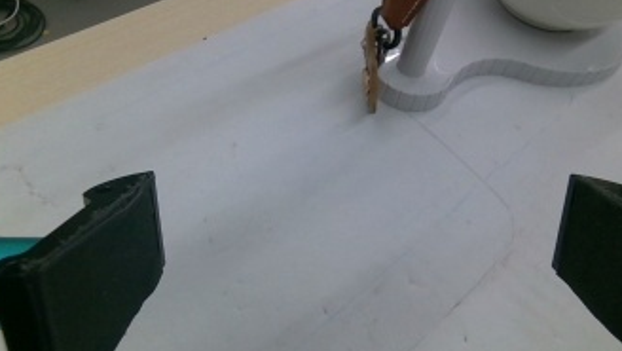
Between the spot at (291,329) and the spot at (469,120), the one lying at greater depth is the spot at (469,120).
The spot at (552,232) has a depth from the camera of 24 centimeters.
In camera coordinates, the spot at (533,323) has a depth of 21 centimeters.
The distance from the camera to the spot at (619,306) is 7 centimeters.
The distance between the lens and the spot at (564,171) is 26 centimeters.
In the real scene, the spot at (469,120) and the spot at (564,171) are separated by 7 centimeters, point to point.
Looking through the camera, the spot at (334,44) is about 31 centimeters away.
